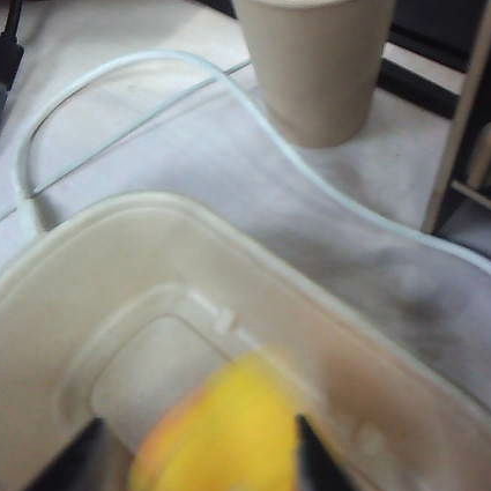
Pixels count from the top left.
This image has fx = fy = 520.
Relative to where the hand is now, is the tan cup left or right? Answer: right
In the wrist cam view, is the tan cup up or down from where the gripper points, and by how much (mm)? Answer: up by 32
